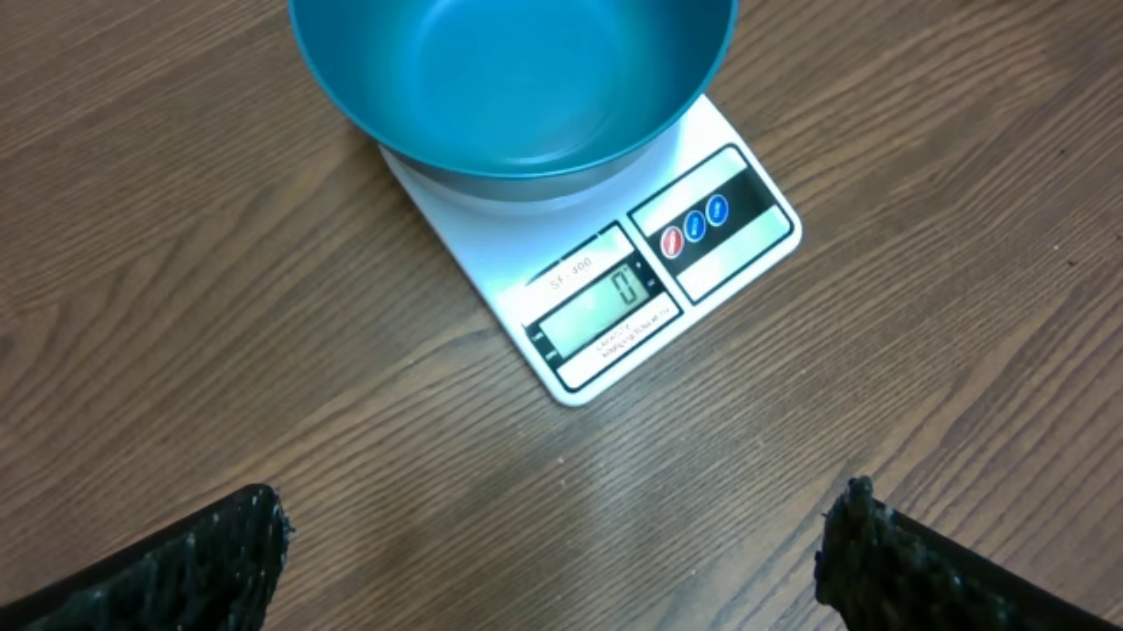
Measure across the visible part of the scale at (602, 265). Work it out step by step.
Physical size: about 15.0 cm
Edge pixels: (474, 284), (718, 112)
Size in pixels = sqrt((718 - 474)^2 + (284 - 112)^2) = 299 px
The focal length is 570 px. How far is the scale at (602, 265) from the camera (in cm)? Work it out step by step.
Depth = focal length * physical size / size in pixels = 570 * 15.0 / 299 = 28.6 cm
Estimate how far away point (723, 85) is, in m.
0.317
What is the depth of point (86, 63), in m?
0.310
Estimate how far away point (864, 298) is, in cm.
29.4
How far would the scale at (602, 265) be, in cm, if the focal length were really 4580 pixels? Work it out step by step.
Depth = focal length * physical size / size in pixels = 4580 * 15.0 / 299 = 229.8 cm
